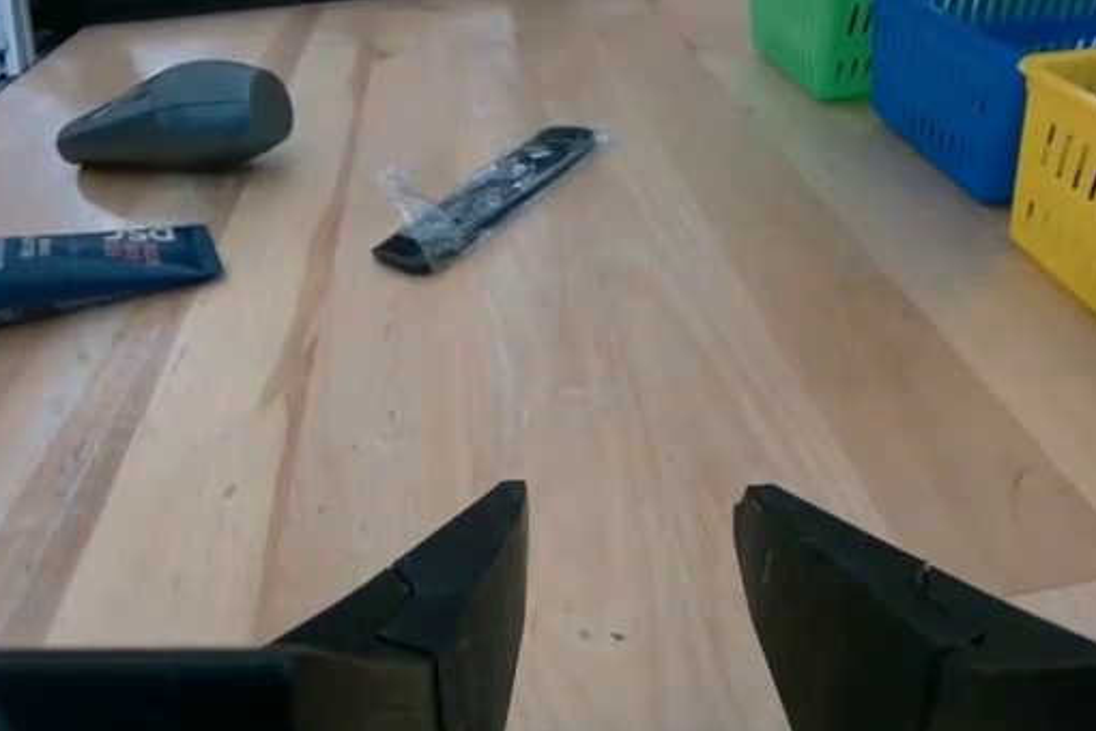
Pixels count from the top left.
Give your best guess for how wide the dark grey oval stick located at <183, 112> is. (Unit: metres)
around 0.041 m
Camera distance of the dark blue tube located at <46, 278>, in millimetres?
around 228 mm
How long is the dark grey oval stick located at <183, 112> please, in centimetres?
around 9.4 cm
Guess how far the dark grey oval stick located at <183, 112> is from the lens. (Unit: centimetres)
around 28.8 cm
